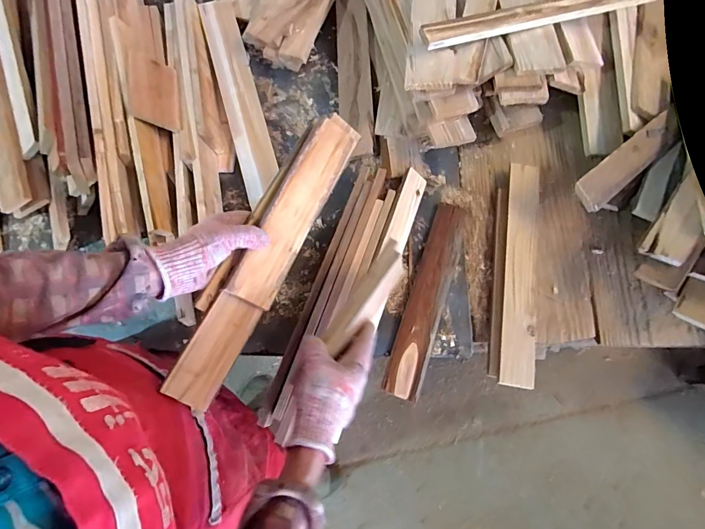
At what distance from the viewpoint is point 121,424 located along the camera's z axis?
263mm

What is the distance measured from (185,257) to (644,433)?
1443 millimetres

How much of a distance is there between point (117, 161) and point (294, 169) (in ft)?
0.963

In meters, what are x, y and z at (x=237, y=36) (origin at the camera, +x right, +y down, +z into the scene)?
(-0.226, -0.448, 0.752)

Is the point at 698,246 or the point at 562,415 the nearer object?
the point at 698,246

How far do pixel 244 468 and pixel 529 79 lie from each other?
75.4cm

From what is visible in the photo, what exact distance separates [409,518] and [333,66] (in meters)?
1.226

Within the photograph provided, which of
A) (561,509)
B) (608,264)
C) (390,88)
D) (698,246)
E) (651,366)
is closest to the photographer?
(698,246)

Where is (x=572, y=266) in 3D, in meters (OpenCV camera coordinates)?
(0.393, 0.004, 0.683)

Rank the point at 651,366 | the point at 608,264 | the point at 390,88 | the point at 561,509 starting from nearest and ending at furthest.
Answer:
the point at 608,264 → the point at 390,88 → the point at 561,509 → the point at 651,366

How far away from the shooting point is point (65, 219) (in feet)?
2.267

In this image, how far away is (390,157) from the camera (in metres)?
0.732

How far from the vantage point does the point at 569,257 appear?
27.05 inches

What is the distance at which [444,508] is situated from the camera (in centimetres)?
113.4

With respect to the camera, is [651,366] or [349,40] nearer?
[349,40]

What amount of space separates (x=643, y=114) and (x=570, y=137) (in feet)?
0.383

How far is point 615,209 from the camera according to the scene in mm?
691

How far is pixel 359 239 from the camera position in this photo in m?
0.660

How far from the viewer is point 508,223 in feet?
2.285

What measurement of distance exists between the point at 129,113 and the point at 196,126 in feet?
0.336

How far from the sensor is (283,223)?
1.660 feet

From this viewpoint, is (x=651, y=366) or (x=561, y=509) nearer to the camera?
(x=561, y=509)

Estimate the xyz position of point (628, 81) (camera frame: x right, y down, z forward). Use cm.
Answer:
(50.6, -33.5, 69.8)
